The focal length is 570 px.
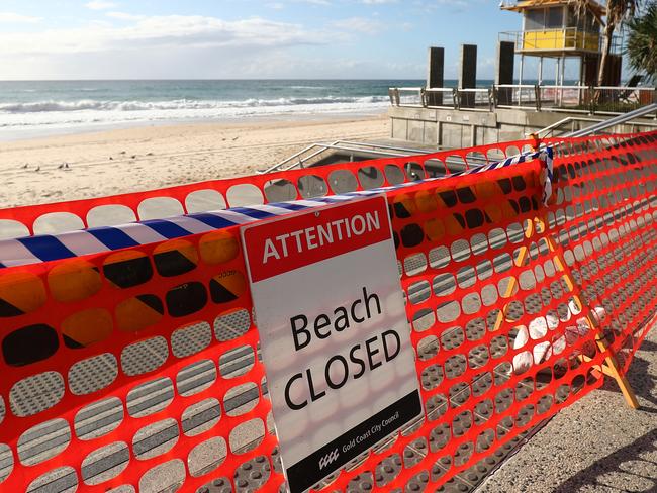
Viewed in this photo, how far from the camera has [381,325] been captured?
2.12 m

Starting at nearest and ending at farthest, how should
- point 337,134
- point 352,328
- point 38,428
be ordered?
point 352,328 < point 38,428 < point 337,134

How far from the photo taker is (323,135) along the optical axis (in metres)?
32.2

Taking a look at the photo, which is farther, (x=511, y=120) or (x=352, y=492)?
(x=511, y=120)

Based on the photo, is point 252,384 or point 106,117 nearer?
point 252,384

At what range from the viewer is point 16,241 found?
1600mm

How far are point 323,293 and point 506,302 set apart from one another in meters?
1.45

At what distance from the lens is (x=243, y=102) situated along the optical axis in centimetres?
6438

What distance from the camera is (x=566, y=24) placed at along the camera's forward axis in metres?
25.4

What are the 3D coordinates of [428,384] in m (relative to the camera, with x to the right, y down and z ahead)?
(0.58, 0.80, 3.30)

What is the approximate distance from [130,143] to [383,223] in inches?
1177

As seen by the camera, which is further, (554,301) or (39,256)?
(554,301)

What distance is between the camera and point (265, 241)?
176cm

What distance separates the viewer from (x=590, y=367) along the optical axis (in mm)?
3295

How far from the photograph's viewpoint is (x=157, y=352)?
4066 millimetres

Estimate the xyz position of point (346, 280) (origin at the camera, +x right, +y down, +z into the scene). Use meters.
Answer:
(0.06, 0.12, 2.00)

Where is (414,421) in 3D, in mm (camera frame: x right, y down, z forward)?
(342, 694, 2252)

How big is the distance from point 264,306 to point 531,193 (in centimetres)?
193

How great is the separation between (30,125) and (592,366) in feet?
153

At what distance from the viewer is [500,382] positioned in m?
3.34

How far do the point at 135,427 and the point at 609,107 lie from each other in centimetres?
1872

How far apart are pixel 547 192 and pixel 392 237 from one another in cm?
137

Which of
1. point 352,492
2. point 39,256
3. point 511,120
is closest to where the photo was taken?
point 39,256
